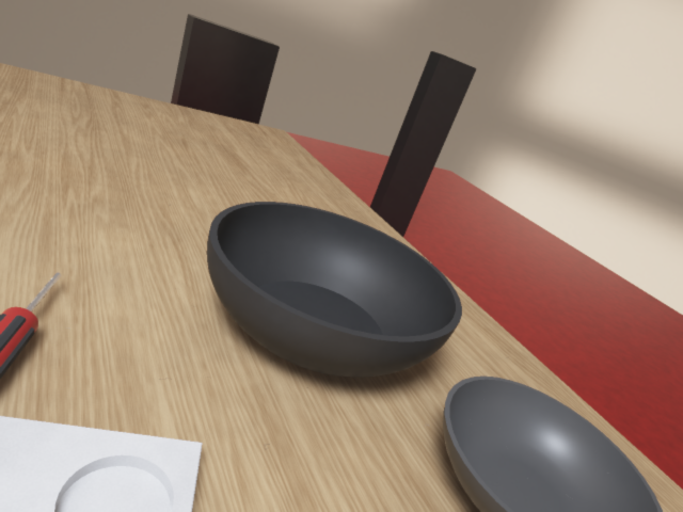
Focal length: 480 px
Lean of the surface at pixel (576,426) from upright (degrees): 19
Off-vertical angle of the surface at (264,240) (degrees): 31
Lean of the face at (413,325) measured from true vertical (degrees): 41
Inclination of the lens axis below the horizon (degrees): 23
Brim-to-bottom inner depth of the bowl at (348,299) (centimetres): 5
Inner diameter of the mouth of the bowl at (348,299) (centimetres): 17
